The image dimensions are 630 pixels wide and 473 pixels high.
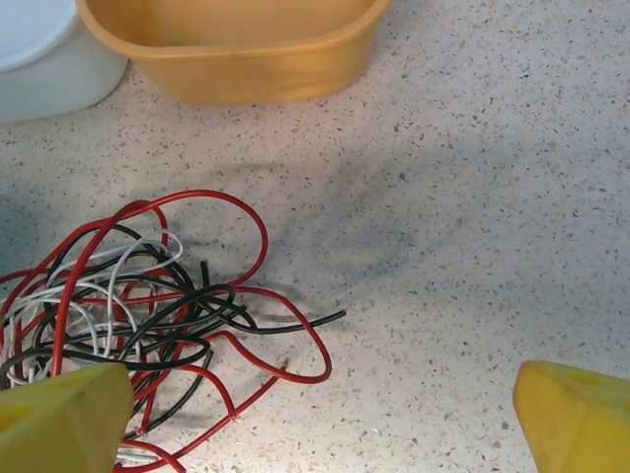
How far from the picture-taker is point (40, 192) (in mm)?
245

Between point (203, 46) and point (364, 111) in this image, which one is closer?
point (203, 46)

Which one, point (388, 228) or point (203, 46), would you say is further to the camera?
point (388, 228)

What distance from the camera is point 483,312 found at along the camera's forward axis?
0.682 feet

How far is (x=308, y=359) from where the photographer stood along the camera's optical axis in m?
0.209

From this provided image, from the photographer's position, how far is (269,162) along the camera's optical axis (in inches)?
9.35

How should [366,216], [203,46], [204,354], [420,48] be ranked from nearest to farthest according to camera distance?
[203,46] → [204,354] → [366,216] → [420,48]

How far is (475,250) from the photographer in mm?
216

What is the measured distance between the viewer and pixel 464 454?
193 mm

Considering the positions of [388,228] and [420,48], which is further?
[420,48]

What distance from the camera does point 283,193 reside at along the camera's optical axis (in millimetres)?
232

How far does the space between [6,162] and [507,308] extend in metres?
0.321

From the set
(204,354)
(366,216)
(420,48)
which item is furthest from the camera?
(420,48)

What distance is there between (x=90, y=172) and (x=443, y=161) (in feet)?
0.722

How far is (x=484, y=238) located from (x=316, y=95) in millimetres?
129

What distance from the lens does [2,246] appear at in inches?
9.37

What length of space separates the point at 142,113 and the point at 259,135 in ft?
0.264

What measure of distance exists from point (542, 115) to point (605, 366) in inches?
5.73

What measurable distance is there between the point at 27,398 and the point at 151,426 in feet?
0.504

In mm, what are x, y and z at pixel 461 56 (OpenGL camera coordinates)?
(93, 114, -244)

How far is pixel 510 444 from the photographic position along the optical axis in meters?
0.192

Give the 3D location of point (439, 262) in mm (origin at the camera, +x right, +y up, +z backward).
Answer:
(70, -14, -216)

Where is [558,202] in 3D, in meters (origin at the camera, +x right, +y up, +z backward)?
(0.139, 0.019, -0.218)
